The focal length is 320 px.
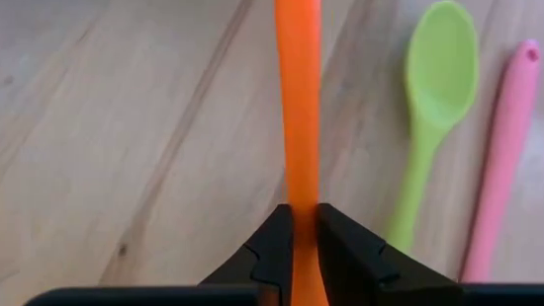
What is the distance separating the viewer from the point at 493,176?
14.6 centimetres

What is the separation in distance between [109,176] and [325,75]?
0.312ft

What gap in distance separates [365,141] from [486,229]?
0.220 feet

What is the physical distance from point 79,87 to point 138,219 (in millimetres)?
53

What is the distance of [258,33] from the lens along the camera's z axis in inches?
5.33

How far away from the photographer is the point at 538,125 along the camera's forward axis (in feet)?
0.527

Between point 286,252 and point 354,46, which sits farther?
point 354,46

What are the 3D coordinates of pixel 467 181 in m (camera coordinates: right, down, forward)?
(0.090, 0.013, 0.146)

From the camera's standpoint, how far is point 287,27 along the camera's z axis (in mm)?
94

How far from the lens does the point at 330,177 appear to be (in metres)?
0.132

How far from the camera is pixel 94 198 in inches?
4.38

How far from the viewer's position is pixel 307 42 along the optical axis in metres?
0.095

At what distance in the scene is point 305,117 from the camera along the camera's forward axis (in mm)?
97

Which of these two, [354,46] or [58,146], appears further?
[354,46]

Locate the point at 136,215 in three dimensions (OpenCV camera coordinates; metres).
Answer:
(-0.048, 0.022, 0.113)

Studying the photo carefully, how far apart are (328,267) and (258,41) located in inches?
3.68

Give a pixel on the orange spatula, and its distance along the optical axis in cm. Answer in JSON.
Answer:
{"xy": [297, 107], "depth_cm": 9.7}

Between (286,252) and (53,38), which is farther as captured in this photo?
(53,38)
